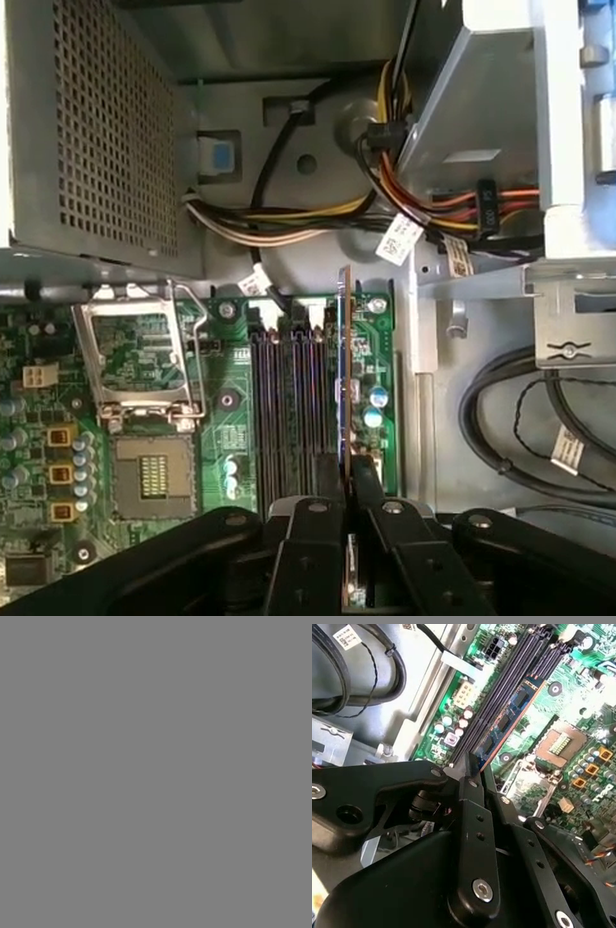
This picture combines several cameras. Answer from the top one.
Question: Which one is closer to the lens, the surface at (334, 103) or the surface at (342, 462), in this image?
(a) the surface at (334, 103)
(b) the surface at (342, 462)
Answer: (b)

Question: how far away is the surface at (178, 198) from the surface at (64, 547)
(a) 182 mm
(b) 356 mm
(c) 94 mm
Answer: (a)

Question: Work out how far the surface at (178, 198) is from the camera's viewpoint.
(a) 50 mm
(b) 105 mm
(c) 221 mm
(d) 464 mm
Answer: (c)

